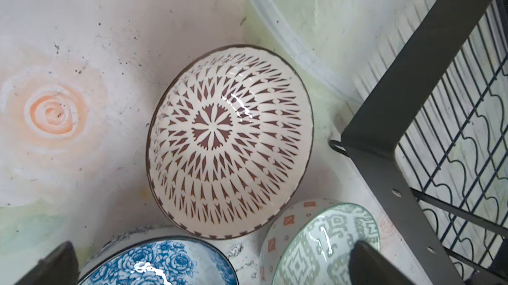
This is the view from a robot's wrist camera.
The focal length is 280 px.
- Looking at the gripper, is the dish rack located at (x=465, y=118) off to its left or its right?
- right
- how far ahead of the gripper tips is the dish rack along its axis
I need it in m.
- approximately 0.234 meters
